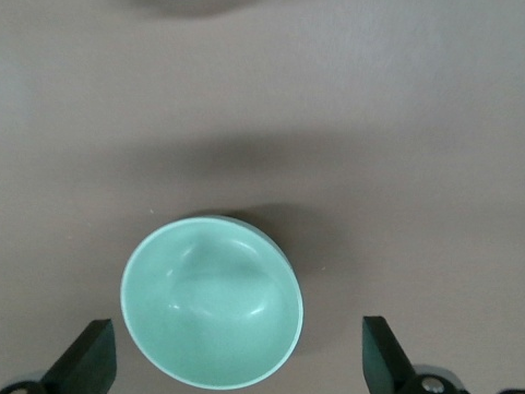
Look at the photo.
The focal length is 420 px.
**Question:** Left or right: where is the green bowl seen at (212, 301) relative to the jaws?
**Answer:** left

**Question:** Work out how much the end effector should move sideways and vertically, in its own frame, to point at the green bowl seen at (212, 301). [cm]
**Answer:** left: 3.3cm / down: 6.9cm

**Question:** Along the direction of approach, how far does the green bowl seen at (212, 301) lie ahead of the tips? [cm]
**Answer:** 18.0cm

